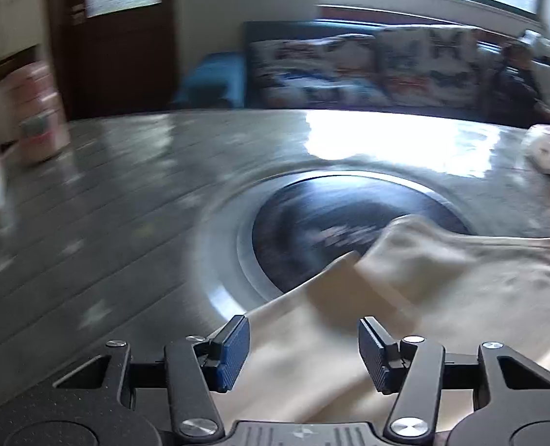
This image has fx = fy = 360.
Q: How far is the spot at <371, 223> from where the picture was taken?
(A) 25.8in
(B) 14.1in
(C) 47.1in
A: B
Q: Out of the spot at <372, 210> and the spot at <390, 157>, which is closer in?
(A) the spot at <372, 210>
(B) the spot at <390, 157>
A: A
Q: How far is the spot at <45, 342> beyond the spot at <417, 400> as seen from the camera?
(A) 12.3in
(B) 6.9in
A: B
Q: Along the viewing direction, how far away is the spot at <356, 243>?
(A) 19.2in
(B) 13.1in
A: B
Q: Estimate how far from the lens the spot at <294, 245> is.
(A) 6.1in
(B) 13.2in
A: B
